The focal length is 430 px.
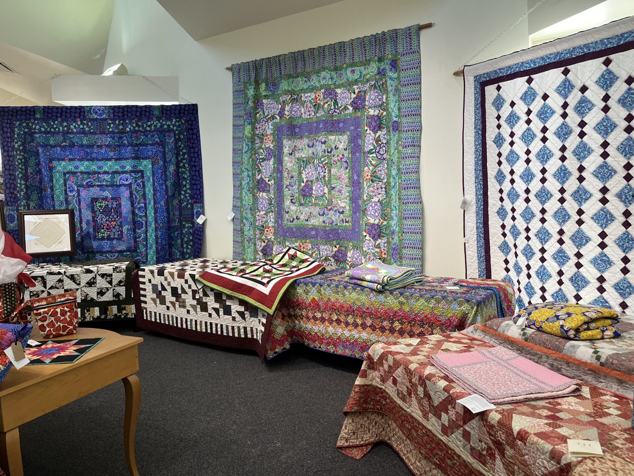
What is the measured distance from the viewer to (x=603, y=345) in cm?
159

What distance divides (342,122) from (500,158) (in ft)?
4.13

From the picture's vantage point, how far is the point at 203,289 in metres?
3.47

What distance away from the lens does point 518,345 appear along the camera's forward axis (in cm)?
181

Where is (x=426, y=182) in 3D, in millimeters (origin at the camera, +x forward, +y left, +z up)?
(3238, -821, 416)

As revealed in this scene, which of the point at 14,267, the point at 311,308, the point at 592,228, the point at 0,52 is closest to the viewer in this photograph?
the point at 14,267

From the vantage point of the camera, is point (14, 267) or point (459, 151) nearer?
point (14, 267)

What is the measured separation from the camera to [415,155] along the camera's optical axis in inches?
127

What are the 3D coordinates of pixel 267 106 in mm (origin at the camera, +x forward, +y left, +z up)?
(3889, 449, 1185)

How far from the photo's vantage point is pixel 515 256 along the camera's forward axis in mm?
2824

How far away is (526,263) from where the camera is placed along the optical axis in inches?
109

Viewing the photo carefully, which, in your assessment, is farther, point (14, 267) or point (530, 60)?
point (530, 60)

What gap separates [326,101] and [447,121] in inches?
39.8

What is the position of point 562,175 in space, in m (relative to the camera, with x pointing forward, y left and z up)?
(2.57, -1.46, 0.37)

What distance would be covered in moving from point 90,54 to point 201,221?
229cm

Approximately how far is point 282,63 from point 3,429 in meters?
3.27

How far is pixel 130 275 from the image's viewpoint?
386 cm

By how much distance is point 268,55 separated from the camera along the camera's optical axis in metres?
3.89

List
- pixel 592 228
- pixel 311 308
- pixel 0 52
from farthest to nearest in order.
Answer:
1. pixel 0 52
2. pixel 311 308
3. pixel 592 228

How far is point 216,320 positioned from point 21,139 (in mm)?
2707

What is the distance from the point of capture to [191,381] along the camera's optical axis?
2.83 m

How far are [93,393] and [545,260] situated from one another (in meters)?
2.93

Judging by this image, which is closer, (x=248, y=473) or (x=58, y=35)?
(x=248, y=473)
